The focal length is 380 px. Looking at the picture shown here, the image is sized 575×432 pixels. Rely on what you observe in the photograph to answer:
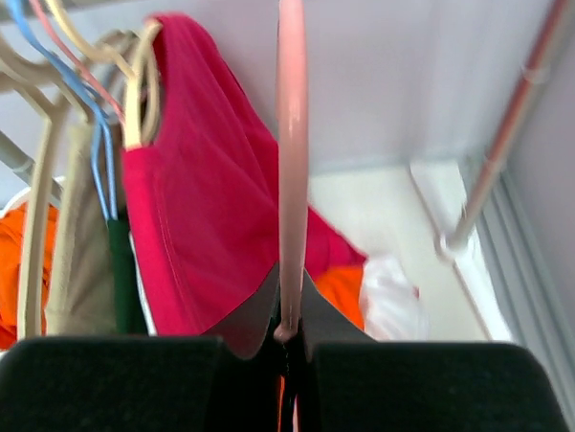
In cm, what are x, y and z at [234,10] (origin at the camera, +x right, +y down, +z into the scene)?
(-7.0, -27.2, 49.6)

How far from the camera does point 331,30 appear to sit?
523 mm

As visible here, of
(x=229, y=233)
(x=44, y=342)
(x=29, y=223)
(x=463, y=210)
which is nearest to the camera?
(x=44, y=342)

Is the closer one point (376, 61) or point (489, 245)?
point (376, 61)

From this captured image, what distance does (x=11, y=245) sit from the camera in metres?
0.659

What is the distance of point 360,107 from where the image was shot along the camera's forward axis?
2.124 feet

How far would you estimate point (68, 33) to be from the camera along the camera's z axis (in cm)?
22.8

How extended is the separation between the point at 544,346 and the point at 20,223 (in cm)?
89.2

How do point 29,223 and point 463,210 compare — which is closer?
point 29,223

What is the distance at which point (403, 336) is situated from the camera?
0.553 meters

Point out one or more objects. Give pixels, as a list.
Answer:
- hanger [291,150]

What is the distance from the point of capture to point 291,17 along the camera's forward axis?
7.5cm

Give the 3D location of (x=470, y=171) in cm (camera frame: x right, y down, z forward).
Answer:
(35.6, -8.6, 72.0)

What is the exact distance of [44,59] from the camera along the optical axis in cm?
27.1

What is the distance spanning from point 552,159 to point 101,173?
63.9 centimetres

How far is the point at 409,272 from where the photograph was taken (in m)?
0.636

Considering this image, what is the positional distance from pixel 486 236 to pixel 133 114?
2.015 ft

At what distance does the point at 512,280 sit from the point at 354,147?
365 millimetres
